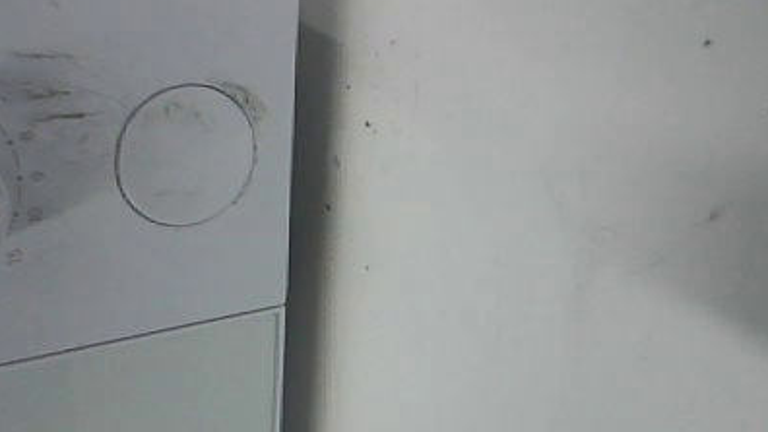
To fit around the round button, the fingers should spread 0.035 metres.
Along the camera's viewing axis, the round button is 0.233 metres out.
